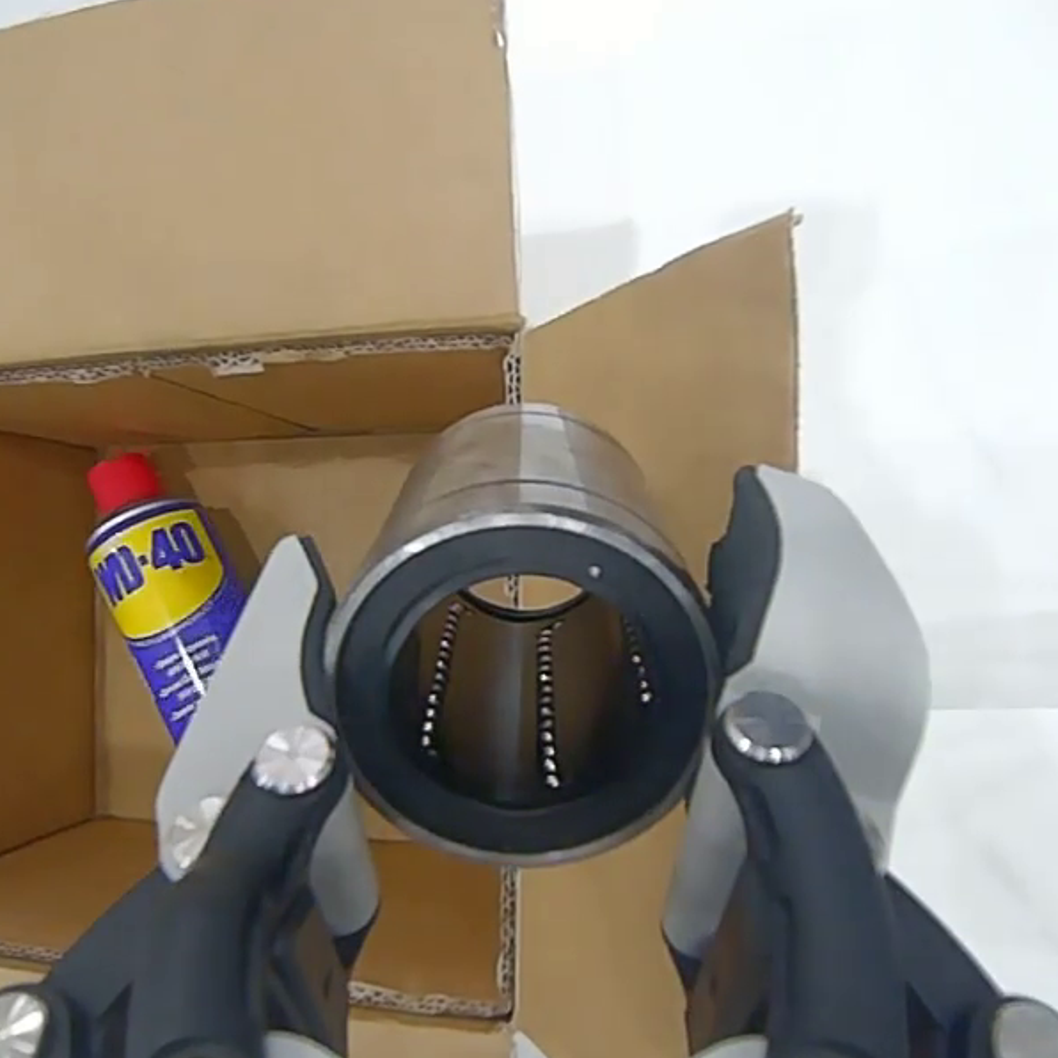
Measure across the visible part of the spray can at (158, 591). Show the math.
Real size ≈ 5.8 cm
Edge pixels: (112, 615), (224, 559)
Apparent size = √((224 - 112)² + (615 - 559)²) = 125 px
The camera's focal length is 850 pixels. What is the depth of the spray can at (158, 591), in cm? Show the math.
Distance = focal length · real size / apparent size = 850 · 5.8 / 125 = 39.4 cm
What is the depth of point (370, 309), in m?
0.284
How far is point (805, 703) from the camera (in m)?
0.091
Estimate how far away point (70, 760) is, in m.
0.471
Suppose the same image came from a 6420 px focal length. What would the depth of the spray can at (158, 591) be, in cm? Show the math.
Distance = focal length · real size / apparent size = 6420 · 5.8 / 125 = 297.9 cm
